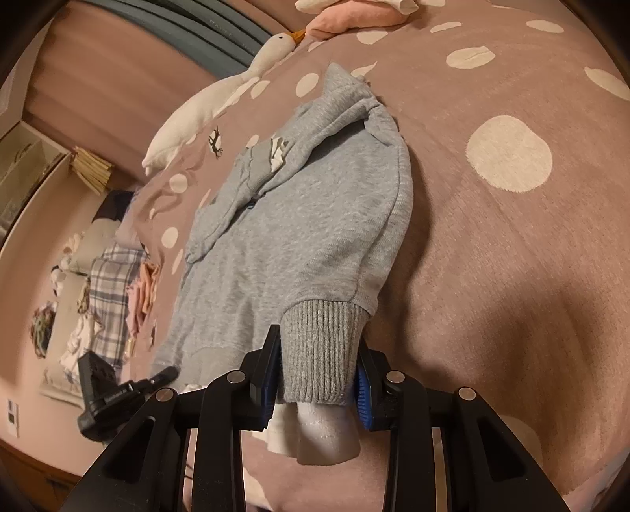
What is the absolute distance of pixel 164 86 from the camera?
0.843 m

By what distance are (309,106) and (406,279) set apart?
35.8 centimetres

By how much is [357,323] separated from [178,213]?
2.390ft

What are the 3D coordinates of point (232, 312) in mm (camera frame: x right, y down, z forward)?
(-75, 41, 209)

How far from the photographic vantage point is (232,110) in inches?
20.88

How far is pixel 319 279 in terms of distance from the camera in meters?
0.103

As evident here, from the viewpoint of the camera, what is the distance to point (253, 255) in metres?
0.245

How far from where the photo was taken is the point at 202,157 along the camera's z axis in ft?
1.991

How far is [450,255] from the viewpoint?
0.116 meters

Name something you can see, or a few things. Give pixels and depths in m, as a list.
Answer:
- goose toy [221, 102]: 0.637 m

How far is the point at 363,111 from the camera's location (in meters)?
0.190

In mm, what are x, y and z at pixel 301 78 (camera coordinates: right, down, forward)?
(-29, -404, 400)

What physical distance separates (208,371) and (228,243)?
161 millimetres

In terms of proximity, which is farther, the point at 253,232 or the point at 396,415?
the point at 253,232

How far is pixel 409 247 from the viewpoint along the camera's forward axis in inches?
5.33

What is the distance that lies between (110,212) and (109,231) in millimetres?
159

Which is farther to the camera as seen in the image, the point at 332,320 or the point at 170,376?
the point at 170,376

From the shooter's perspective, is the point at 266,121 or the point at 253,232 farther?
the point at 266,121
